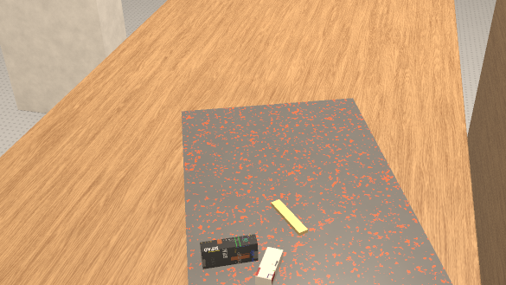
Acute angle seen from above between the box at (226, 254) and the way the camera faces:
80°
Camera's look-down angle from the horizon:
34°
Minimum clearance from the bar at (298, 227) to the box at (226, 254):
8 cm
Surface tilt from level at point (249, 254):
90°
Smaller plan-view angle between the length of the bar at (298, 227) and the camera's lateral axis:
61°
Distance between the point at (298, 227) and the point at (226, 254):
15 cm
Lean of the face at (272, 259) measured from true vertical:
90°
